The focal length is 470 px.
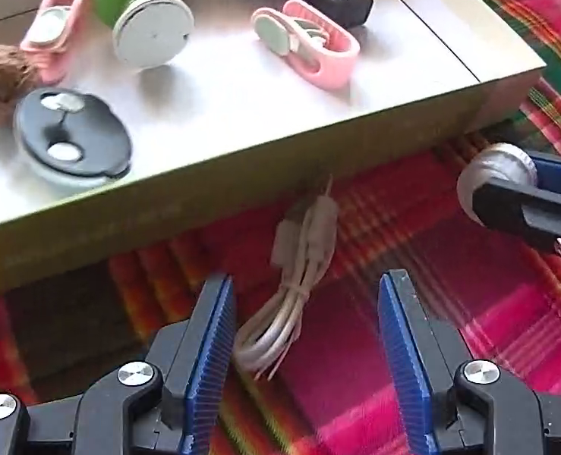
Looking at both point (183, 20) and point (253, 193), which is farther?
point (183, 20)

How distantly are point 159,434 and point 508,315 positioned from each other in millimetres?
123

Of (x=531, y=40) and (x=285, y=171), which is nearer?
(x=285, y=171)

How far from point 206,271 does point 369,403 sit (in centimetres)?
6.2

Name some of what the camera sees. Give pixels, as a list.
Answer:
- limp white cable (293, 294)

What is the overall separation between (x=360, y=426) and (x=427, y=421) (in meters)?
0.055

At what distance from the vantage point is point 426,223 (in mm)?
161

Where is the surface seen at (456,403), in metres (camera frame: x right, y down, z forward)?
(0.031, 0.032, 0.076)

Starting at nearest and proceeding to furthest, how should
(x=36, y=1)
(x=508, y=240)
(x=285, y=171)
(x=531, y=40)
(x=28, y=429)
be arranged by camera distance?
(x=28, y=429) → (x=285, y=171) → (x=508, y=240) → (x=36, y=1) → (x=531, y=40)

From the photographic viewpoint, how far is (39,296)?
0.128 metres

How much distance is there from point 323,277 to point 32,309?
3.56 inches

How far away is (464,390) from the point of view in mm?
76

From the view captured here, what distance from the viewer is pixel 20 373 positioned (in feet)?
0.381

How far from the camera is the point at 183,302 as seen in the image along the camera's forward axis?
0.442ft

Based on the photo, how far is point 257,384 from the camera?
127 millimetres

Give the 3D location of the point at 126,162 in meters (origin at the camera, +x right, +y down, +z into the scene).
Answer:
(-0.049, -0.019, 0.141)

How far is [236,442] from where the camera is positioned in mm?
118

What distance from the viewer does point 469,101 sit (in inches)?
6.21
